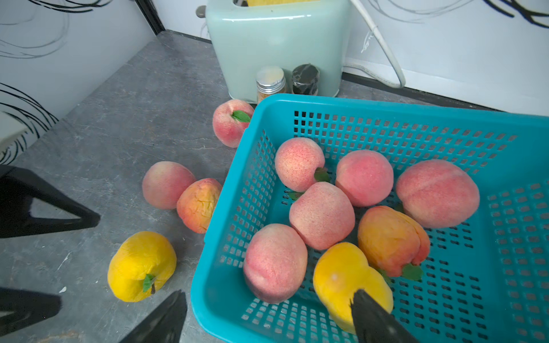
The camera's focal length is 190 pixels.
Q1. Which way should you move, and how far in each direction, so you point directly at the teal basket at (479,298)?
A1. Right 0.247m; down 0.139m

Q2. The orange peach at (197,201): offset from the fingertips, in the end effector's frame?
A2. Left 0.099m; down 0.064m; forward 0.152m

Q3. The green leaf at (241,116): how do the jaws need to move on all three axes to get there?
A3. Left 0.048m; up 0.022m; forward 0.256m

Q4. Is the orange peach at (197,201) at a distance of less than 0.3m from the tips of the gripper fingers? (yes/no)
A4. Yes

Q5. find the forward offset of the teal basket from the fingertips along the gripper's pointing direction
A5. ~0.079m

